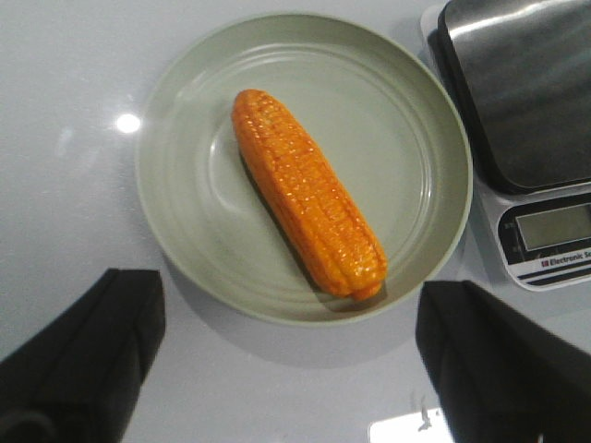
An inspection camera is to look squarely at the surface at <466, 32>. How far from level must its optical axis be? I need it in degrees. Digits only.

88

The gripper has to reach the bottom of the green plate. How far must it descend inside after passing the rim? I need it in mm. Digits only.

23

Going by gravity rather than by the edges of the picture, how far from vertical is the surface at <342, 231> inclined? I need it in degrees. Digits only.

81

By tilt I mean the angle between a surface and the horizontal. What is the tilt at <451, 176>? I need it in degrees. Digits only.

51

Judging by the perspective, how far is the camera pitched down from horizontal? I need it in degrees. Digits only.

72

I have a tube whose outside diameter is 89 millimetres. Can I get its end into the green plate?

Yes.

